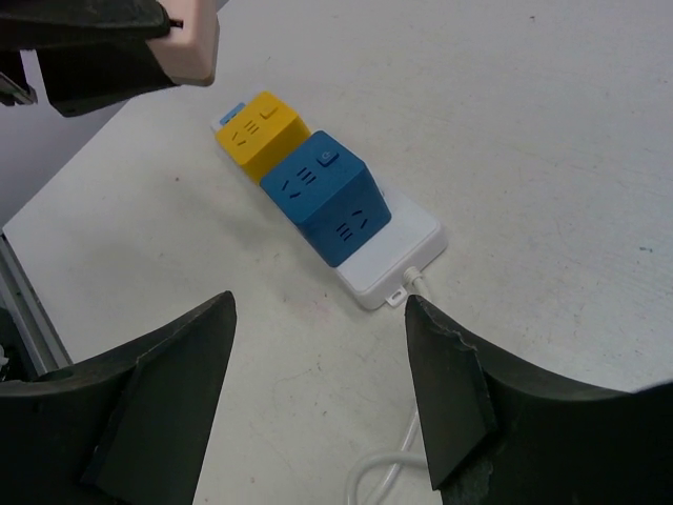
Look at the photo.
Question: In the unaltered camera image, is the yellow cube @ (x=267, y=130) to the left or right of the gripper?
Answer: left

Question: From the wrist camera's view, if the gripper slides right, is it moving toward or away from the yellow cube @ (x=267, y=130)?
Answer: away from

